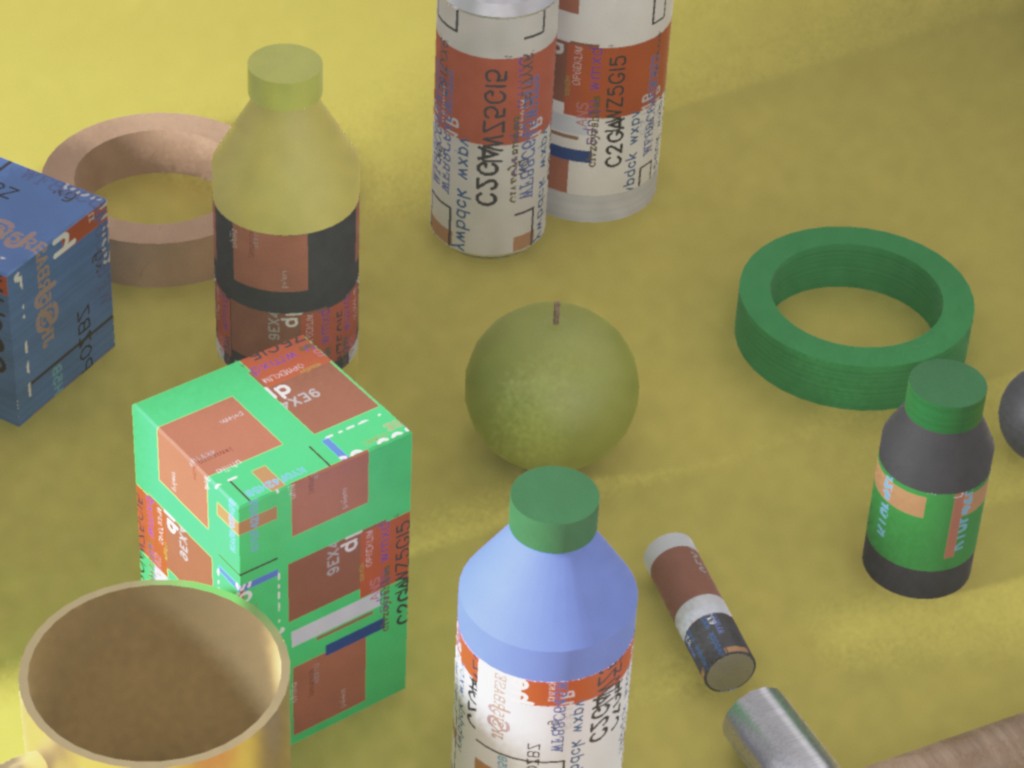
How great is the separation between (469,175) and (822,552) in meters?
0.246

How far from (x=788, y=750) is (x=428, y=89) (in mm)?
492

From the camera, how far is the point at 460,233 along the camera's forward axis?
4.182 feet

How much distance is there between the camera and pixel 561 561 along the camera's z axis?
0.940m

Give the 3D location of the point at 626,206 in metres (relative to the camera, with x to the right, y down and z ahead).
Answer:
(0.053, -0.083, 1.312)

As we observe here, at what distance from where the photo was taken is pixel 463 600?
0.960 meters

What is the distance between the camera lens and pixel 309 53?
44.32 inches

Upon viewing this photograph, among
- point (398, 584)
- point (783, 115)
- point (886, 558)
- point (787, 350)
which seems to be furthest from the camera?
point (783, 115)

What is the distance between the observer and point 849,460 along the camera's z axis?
1.183 meters

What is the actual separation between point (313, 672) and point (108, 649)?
0.082 meters

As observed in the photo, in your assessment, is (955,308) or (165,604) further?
(955,308)

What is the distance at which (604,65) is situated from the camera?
1.258 meters

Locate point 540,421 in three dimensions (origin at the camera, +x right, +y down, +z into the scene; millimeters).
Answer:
(11, 15, 1127)

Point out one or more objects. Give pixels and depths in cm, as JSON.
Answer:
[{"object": "bottle", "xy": [544, 635], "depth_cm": 94.3}, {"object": "box", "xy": [287, 516], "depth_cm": 96.8}]

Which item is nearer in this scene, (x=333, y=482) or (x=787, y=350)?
(x=333, y=482)

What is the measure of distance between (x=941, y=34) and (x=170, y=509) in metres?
0.616

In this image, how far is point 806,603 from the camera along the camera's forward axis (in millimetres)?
1112

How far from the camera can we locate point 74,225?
115.8 centimetres
